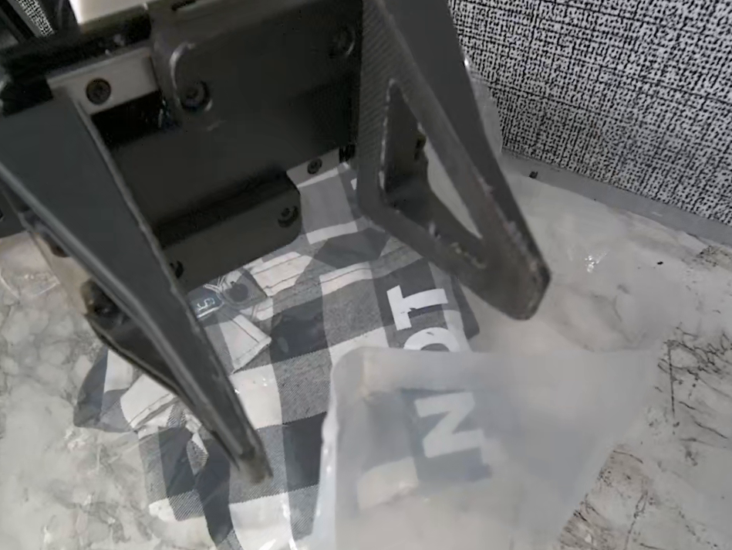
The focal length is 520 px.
Q1. Please report how much more distance separates the camera from pixel (x=490, y=45) than from pixel (x=637, y=381).
A1. roughly 12.9 cm

Q2. How far is pixel (x=601, y=479) from where the picture was taken?
A2. roughly 32.4 cm

Q3. How much distance lies between pixel (x=601, y=479) and pixel (x=637, y=381), point to point?
A3. roughly 6.7 cm

Q4. What depth would a depth sensor at the camera report for pixel (x=696, y=385)?
A4. roughly 35.3 cm

Q5. Is the distance from the camera to pixel (x=720, y=317) smaller than the distance from the camera to pixel (x=507, y=10)?
A5. yes

Q6. From where this photo was taken, how far away is pixel (x=460, y=79)?
A6. roughly 13.4 cm

